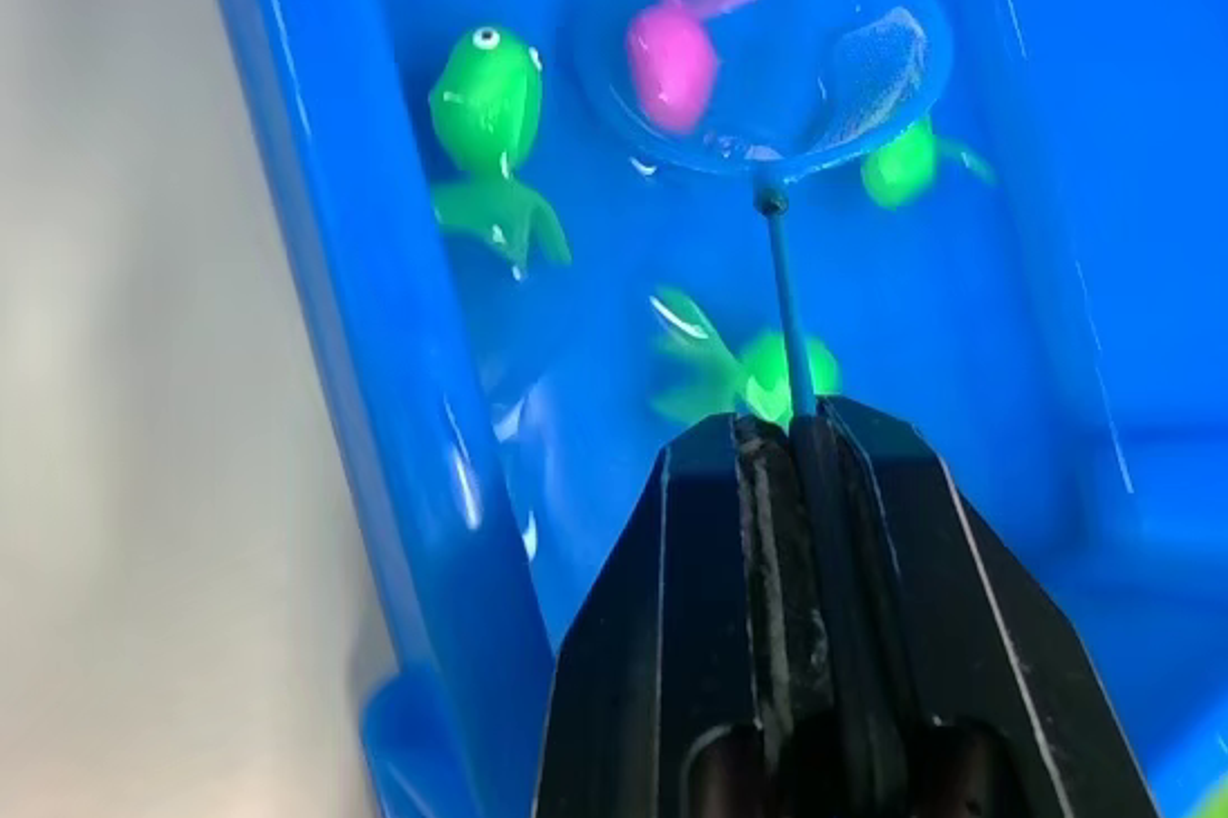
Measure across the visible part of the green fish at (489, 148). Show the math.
Real size ≈ 3.9 cm
Edge pixels: (472, 33), (507, 261)
Size in pixels = √((507 - 472)² + (261 - 33)²) = 231 px
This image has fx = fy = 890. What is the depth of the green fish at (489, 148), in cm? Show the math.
Depth = focal length · real size / size in pixels = 890 · 3.9 / 231 = 15.0 cm
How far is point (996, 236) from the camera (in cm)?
23.5
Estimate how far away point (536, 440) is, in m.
0.160
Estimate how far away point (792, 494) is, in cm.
7.6
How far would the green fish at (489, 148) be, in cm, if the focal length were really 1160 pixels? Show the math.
Depth = focal length · real size / size in pixels = 1160 · 3.9 / 231 = 19.6 cm
